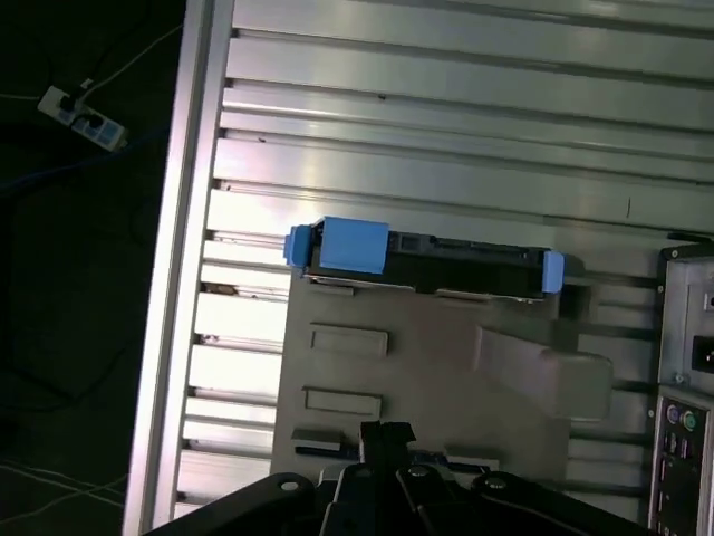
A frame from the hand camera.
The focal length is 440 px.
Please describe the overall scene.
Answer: A ribbed metal work surface holds a grey panel with raised tabs, and a black component with blue parts lies along the panel's upper edge. Part of a metal case with connector ports is visible at the right, while a dark gripper reaches in from the bottom. To the left, beyond the edge of the surface, a power strip and several cables lie on a dark floor.
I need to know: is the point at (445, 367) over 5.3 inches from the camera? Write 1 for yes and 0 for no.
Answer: 1
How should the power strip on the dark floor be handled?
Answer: Carefully, keeping it dry.
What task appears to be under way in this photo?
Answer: Robotic handling of computer hardware, possibly assembly or disassembly.
